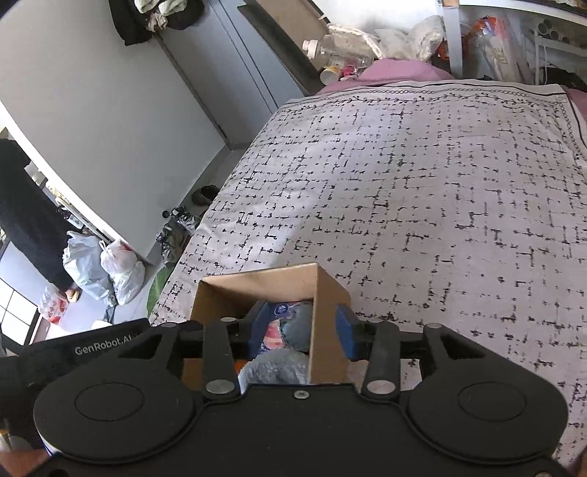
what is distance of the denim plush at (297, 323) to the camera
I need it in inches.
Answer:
About 10.9 inches.
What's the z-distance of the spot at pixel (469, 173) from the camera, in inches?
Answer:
About 13.0 inches.
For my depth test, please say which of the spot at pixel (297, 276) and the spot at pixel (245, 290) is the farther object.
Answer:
The spot at pixel (245, 290).
